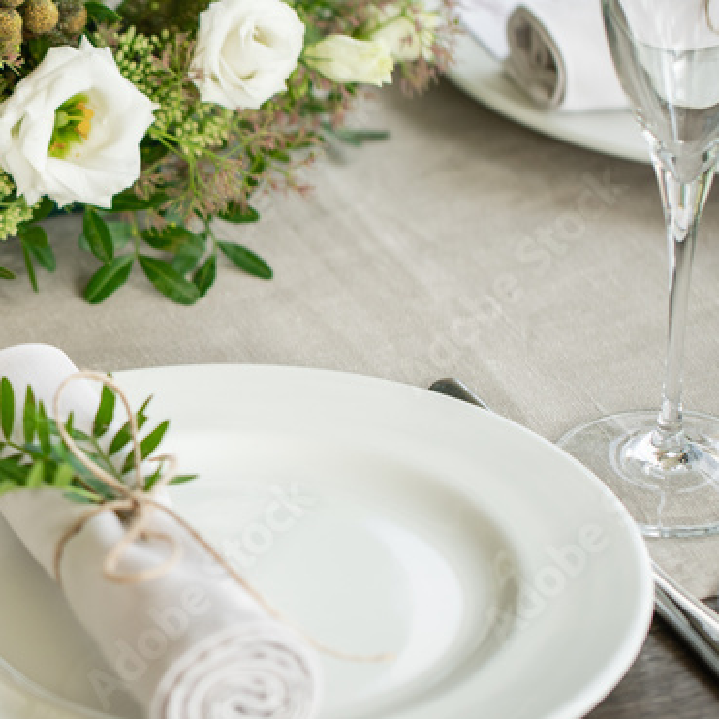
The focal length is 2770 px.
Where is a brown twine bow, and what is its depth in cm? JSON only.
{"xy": [146, 506], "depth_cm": 83.4}
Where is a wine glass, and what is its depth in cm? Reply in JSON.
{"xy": [694, 72], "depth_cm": 88.8}
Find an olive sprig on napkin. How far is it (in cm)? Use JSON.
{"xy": [62, 454], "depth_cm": 86.5}
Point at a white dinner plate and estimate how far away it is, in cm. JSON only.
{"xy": [314, 547], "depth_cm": 89.4}
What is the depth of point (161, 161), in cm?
104.3
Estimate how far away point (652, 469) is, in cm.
95.1
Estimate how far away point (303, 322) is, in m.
1.03
